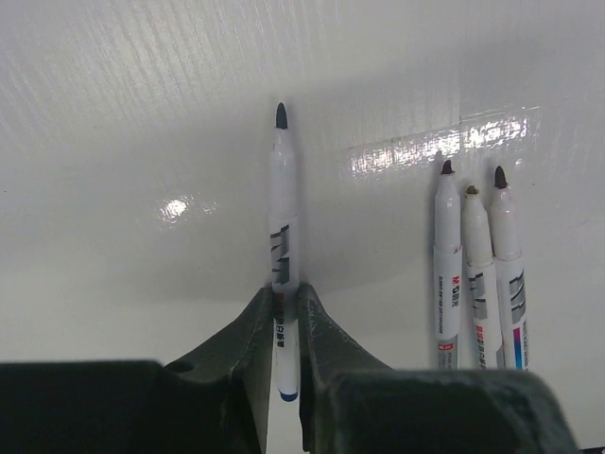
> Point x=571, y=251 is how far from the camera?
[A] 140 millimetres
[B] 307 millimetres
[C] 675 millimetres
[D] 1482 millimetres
[A]
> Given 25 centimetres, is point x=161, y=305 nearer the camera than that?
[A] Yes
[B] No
[A]
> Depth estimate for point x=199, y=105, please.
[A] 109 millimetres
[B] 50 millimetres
[A]
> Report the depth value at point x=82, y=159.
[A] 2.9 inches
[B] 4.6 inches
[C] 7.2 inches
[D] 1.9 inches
[B]
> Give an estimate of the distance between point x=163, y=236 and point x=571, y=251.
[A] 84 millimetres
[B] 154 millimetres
[B]
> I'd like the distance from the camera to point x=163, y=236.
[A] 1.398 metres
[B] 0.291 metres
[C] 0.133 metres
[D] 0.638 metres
[C]
